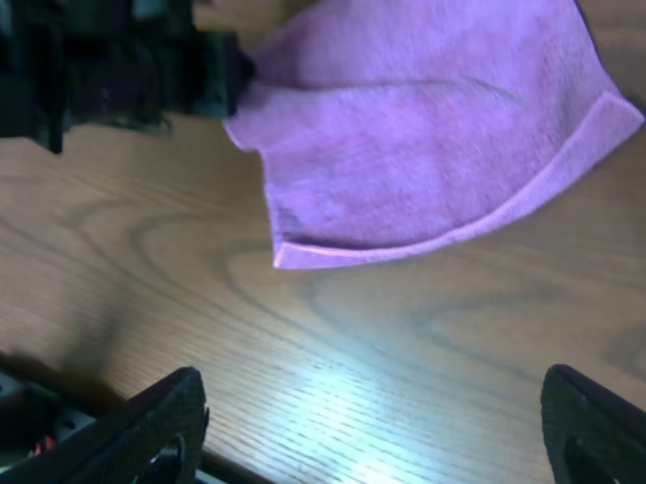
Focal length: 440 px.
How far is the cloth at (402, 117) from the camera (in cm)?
35.2
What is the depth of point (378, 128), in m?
0.367
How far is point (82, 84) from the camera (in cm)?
24.5
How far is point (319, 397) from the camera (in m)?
0.350
